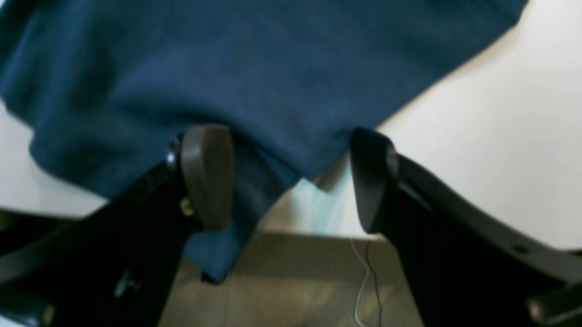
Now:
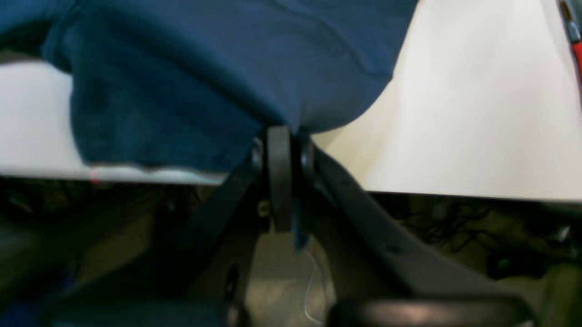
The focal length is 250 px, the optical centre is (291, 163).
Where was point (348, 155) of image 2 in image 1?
[495, 202]
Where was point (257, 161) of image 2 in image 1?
on the gripper
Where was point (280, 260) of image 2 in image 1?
[330, 262]
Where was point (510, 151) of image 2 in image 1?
out of view
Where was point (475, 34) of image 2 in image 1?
out of view
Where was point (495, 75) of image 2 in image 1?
out of view
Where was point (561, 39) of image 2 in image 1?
out of view
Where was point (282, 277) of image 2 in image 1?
[332, 279]
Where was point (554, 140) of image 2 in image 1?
out of view
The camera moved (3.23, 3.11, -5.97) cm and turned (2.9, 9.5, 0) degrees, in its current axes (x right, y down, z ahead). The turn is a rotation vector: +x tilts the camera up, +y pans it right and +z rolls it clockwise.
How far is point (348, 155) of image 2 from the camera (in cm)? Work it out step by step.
Match in image 1: (495, 202)
Lens distortion: small
Corrected for the turn = (495, 202) rotated by (-2.9, -9.5, 0) degrees = (435, 210)
Parallax in x = 435 - 348 = 87 px
Pixels from centre = 435 - 291 = 144 px
Depth = (focal length · move right - pixels from centre · move ahead) / parallax = (250 · 3.23 - 144 · (-5.97)) / 87 = (807.5 - (-859.68)) / 87 = 1667.18 / 87 = 19.2 cm
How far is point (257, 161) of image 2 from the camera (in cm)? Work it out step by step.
Match in image 1: it moves with the camera, so can't triangulate
Estimated depth ≈ 9.3 cm
